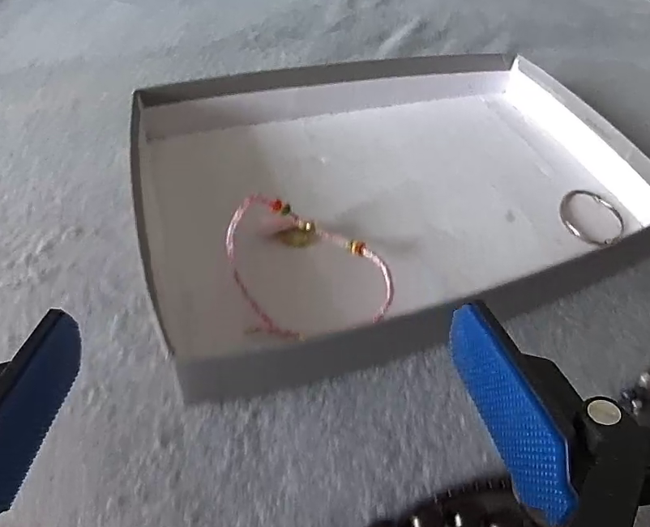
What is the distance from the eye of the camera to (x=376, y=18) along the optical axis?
0.47 metres

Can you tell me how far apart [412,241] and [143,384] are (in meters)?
0.15

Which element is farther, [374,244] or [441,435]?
[374,244]

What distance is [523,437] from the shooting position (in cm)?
8.2

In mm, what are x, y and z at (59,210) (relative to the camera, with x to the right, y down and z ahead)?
(-144, -25, 244)

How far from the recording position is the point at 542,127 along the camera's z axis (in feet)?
1.12

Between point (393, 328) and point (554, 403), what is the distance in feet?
0.33

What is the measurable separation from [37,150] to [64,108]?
5.4cm

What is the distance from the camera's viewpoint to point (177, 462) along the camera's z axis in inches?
6.62

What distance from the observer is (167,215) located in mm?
248

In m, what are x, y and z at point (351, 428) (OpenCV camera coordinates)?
(0.011, 0.064, 0.186)

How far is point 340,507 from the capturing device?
16.4 cm

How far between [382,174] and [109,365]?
0.602 ft

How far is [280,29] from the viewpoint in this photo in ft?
1.41

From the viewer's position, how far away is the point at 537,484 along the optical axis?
0.07 meters

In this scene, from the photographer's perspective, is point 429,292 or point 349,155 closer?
point 429,292
